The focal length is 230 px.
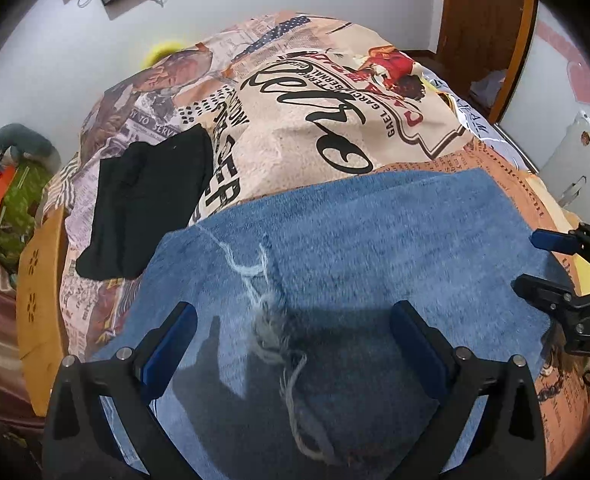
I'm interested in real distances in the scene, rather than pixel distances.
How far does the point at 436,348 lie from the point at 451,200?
0.128 metres

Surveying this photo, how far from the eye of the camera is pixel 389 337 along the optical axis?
0.101 metres

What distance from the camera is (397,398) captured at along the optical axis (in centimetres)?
8.2

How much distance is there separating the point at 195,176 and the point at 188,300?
0.196m

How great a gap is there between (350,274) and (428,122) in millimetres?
273

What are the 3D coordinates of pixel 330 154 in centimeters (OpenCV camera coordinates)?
(3.6, -8.6, 22.2)

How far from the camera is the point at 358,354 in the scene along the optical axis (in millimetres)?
98

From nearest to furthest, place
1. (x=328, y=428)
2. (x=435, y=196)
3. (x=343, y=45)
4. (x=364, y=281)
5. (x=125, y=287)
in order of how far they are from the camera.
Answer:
(x=328, y=428) → (x=364, y=281) → (x=435, y=196) → (x=125, y=287) → (x=343, y=45)

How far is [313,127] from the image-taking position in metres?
0.208

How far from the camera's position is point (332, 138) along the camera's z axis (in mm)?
217

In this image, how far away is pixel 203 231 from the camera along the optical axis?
0.539ft

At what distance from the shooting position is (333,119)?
0.696ft

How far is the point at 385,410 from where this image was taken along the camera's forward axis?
0.080 metres

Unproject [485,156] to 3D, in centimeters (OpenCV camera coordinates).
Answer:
(28.0, -12.1, 23.9)

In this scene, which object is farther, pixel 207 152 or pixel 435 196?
pixel 207 152

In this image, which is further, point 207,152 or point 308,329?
point 207,152

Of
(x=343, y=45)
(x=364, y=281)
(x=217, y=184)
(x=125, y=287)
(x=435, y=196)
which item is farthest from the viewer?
(x=343, y=45)

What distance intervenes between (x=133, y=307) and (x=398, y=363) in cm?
22.8

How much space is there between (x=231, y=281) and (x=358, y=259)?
0.077m

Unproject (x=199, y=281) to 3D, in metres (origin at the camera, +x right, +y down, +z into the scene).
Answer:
(-0.066, 0.029, 0.151)

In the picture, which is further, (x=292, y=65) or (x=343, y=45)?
(x=343, y=45)

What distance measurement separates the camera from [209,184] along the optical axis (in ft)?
0.707

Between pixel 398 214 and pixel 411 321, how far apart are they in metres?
0.078
